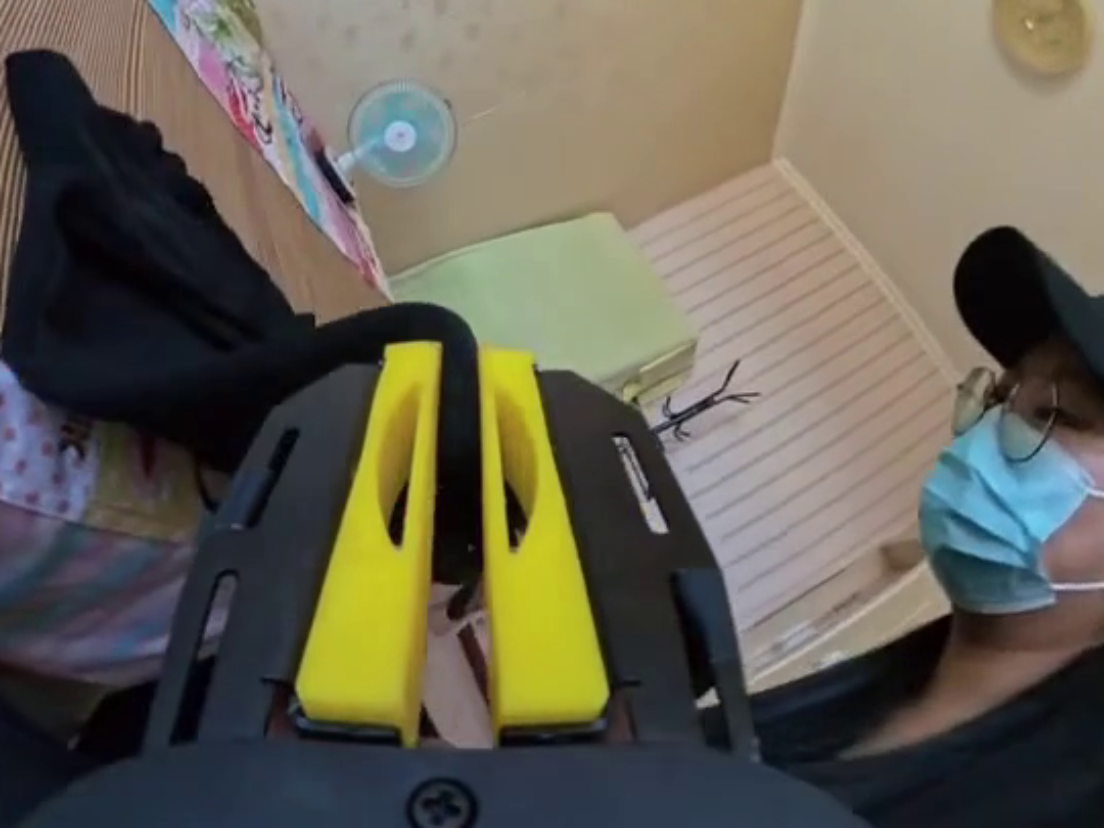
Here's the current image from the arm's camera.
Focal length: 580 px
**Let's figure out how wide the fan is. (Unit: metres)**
0.44

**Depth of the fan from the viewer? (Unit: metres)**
2.20

